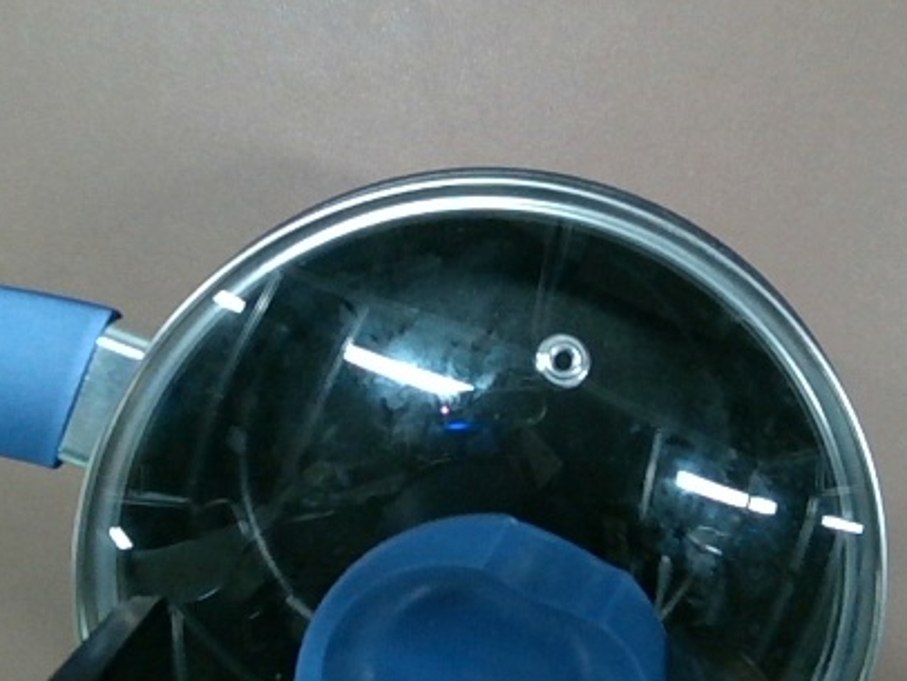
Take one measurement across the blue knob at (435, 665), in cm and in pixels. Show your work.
Physical size ≈ 6.0 cm
Opposite edges: (296, 665), (664, 665)
Size in pixels = 664 - 296 = 368 px
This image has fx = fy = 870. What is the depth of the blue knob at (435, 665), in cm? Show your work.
Distance from the camera = focal length * physical size / size in pixels = 870 * 6.0 / 368 = 14.2 cm
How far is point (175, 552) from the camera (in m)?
0.180
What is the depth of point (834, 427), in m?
0.174
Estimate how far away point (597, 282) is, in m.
0.176
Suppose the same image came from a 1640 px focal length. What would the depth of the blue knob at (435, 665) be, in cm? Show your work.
Distance from the camera = focal length * physical size / size in pixels = 1640 * 6.0 / 368 = 26.7 cm
